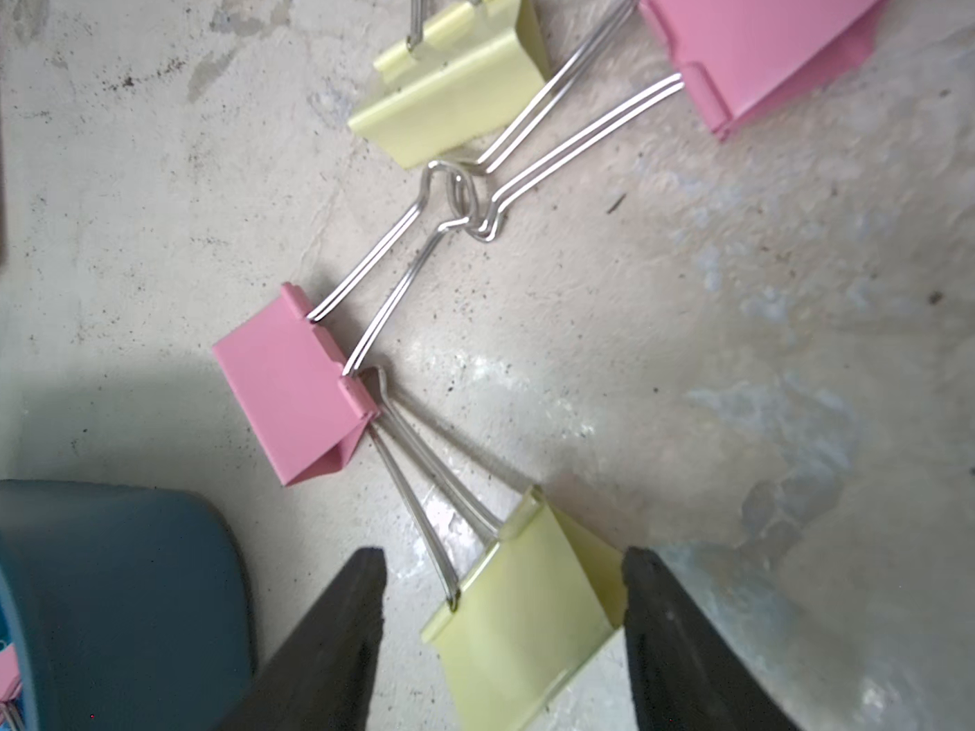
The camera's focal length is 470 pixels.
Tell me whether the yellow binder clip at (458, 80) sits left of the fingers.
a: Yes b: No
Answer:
a
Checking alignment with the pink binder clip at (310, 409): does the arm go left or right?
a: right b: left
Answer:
b
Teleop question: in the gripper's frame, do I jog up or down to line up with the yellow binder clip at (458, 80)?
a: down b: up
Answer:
b
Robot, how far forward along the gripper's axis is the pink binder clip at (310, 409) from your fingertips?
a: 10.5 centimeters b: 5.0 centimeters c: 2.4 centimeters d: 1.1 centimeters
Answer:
b
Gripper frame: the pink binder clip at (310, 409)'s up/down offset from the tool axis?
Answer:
up by 0.2 centimeters
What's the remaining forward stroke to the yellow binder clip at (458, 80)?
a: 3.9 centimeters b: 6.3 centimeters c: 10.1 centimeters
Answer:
b
